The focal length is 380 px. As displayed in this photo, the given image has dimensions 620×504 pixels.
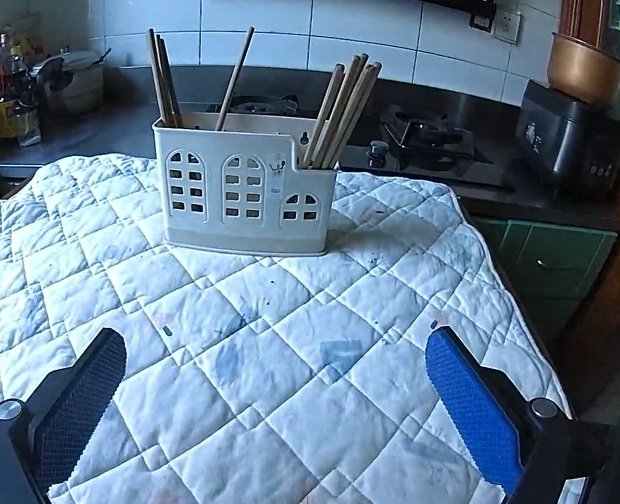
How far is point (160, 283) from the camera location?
0.359 m

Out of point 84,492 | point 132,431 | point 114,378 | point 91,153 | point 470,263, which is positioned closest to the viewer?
point 114,378

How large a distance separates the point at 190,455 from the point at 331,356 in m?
0.144

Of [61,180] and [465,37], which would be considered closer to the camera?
[61,180]

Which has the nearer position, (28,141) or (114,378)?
(114,378)

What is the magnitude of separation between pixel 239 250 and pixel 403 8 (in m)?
0.934

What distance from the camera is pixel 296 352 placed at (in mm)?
319

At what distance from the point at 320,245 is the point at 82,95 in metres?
0.885

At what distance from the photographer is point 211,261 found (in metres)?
0.400

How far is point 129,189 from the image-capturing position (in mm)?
514

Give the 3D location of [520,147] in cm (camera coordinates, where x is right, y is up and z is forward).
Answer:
(57.8, 27.0, 87.5)

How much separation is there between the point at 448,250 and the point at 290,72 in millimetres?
784

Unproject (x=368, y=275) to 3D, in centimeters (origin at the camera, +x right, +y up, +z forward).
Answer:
(6.5, -2.6, 41.7)

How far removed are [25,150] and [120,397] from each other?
0.761 m

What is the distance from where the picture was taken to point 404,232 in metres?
0.495

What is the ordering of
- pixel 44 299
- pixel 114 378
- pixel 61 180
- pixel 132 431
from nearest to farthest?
pixel 114 378
pixel 132 431
pixel 44 299
pixel 61 180

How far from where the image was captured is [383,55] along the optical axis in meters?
0.999

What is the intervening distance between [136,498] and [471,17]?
1290mm

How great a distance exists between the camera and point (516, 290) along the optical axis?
812mm

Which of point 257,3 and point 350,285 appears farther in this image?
point 257,3

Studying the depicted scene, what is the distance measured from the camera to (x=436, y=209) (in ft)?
1.821

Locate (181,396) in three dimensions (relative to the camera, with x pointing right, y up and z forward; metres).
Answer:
(-0.096, -0.113, 0.261)

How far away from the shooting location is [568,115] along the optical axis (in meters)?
0.679
